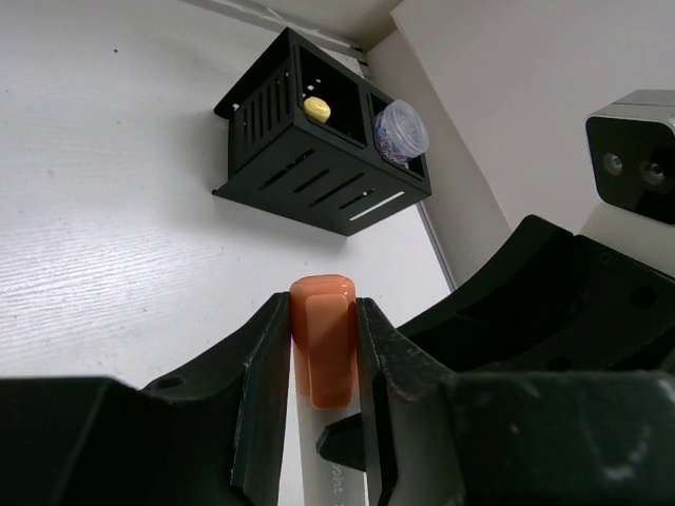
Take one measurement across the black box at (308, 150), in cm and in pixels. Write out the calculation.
Physical size ≈ 21.8 cm
Endpoints: (227, 94), (396, 211)
Apparent size = √((396 - 227)² + (211 - 94)²) = 206 px
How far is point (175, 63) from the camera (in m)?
0.422
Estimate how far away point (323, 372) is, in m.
0.145
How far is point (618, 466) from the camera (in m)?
0.029
